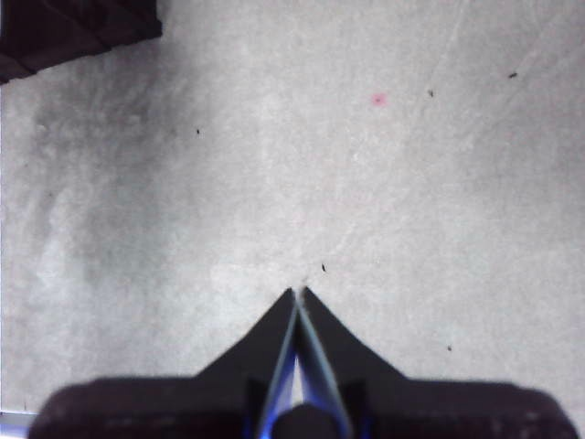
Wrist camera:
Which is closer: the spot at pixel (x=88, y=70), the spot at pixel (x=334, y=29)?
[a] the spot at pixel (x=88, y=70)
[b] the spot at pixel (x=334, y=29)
[b]
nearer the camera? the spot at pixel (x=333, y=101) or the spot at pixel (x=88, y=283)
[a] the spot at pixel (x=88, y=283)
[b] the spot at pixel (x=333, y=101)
[b]
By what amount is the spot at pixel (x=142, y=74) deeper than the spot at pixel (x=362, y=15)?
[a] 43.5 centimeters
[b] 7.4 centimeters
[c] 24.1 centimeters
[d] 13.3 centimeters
[b]
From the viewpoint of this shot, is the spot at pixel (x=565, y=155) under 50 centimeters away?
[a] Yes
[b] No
[a]
